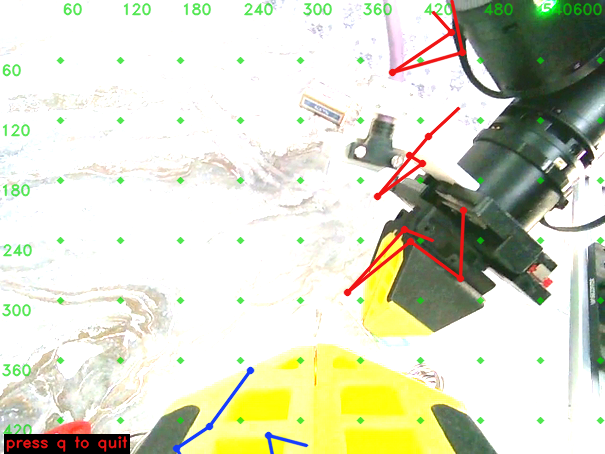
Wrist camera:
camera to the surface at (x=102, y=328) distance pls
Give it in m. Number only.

0.216

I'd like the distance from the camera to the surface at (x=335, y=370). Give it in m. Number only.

0.076

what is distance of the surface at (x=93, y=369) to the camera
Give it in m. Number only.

0.201

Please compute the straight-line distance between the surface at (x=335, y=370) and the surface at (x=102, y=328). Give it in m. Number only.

0.191

